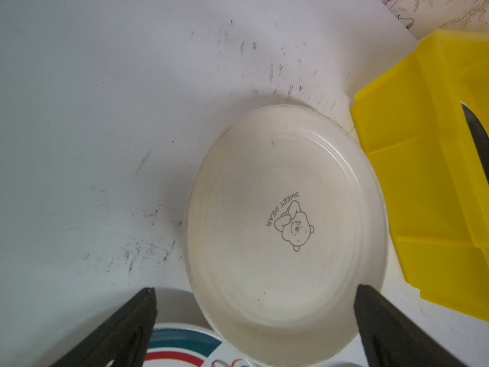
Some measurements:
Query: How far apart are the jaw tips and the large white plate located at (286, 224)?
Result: The gap is 108 mm.
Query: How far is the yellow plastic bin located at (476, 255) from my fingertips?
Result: approx 199 mm
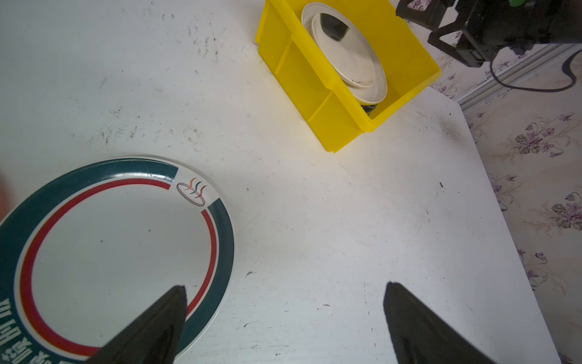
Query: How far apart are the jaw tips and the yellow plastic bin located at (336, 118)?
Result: The gap is 260 mm.
